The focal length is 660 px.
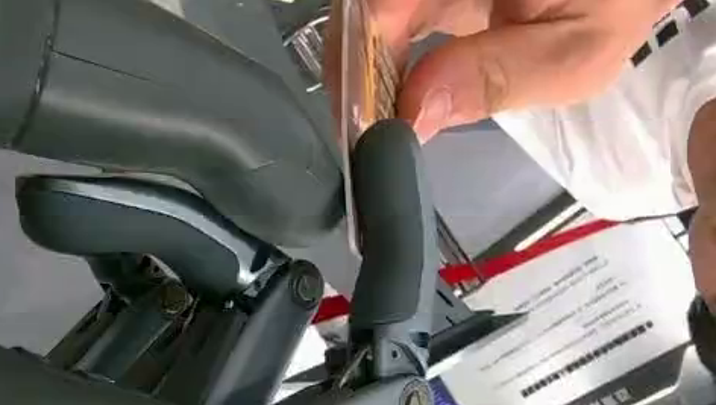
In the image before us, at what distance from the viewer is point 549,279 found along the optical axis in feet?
23.949

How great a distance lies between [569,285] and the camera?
719.9 centimetres

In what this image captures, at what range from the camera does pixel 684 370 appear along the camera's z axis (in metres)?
6.646

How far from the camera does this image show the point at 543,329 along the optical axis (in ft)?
24.019
